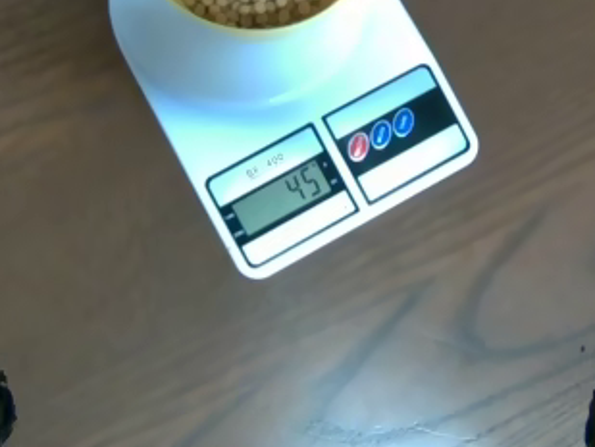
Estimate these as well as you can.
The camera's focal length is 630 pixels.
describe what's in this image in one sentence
A white digital kitchen scale sits on a brown wooden surface, with a container of small round tan pieces on top of it, partly cut off by the top of the frame.
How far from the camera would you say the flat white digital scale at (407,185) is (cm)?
34.5 centimetres
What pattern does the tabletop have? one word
woodgrain
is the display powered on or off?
on, showing a reading
